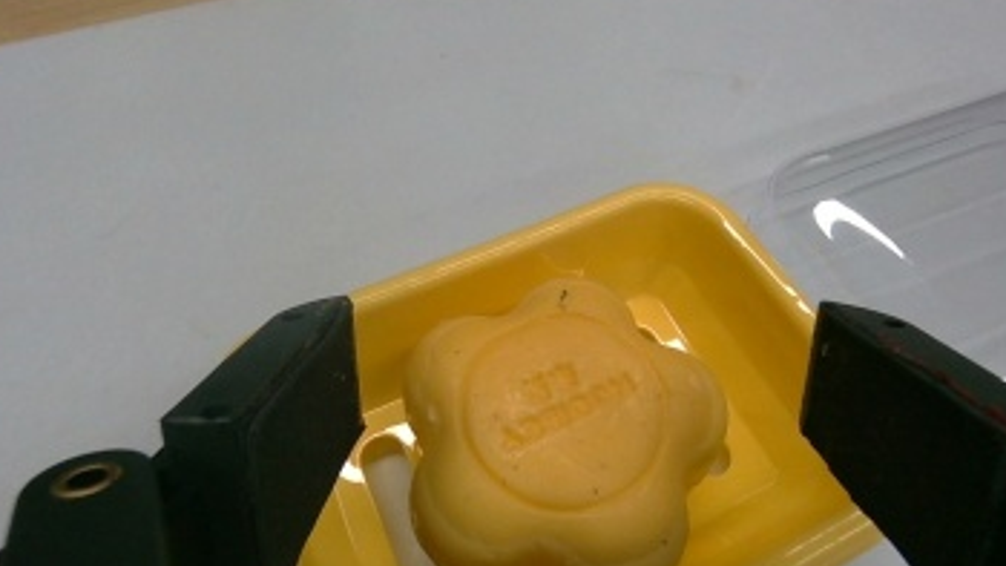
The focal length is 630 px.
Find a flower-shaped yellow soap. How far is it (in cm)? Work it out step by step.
Pixel: (564, 435)
Opposite edges: (418, 441), (725, 441)
Size in pixels = 725 - 418 = 307 px
Actual size ~ 5.8 cm
Depth = focal length * actual size / size in pixels = 630 * 5.8 / 307 = 11.9 cm
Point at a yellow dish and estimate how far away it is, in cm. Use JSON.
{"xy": [694, 251], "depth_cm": 15.8}
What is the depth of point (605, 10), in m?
0.250
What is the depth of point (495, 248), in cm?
14.4
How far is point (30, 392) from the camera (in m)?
0.162
